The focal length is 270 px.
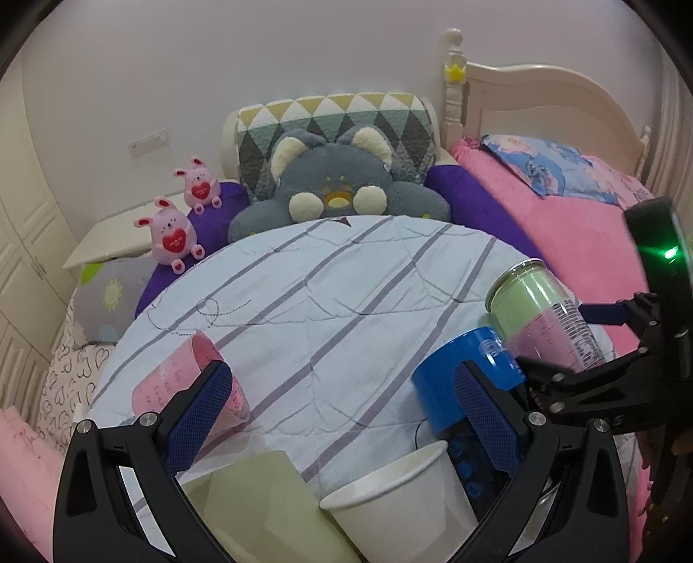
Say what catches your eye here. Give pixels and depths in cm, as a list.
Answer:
- quilt [312, 303]: 23.8 cm
- white paper cup [399, 507]: 7.9 cm
- small pink cup [163, 378]: 13.3 cm
- gray plush toy [338, 186]: 69.8 cm

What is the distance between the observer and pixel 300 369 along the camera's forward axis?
0.641 feet

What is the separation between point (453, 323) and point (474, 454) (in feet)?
0.41

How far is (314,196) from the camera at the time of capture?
69.9cm

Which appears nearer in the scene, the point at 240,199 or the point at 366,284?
the point at 366,284

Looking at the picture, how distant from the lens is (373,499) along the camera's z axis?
0.08 metres

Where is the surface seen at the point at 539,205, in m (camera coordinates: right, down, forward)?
(0.582, -0.235, 0.600)

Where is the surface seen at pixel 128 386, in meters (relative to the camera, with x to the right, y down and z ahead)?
(-0.201, 0.096, 0.181)

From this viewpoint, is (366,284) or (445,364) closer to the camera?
(445,364)

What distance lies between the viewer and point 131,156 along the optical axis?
0.85 m

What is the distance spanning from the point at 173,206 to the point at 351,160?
475 millimetres

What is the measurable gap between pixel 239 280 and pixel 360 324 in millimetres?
134

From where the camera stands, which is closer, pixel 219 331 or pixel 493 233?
pixel 219 331

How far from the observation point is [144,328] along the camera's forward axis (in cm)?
22.7

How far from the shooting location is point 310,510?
0.09 m

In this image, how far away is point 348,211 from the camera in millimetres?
712

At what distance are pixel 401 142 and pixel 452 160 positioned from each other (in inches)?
8.15

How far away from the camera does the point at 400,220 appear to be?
319 mm
